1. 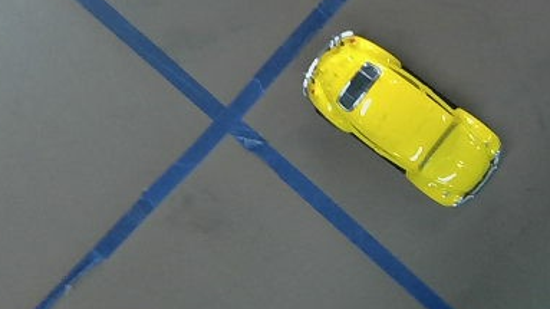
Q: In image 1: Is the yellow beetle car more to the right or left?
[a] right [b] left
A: a
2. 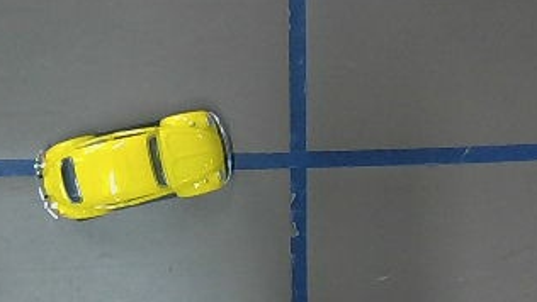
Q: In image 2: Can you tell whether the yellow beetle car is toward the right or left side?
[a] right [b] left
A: b
